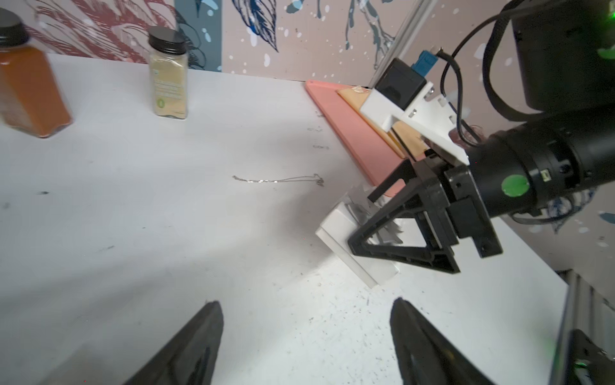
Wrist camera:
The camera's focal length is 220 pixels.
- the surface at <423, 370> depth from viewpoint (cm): 7.5
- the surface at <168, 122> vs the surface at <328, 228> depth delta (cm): 12.9
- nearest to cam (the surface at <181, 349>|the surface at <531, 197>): surface at <181, 349>
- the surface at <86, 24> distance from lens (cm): 34.7
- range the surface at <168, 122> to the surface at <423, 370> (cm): 39.1
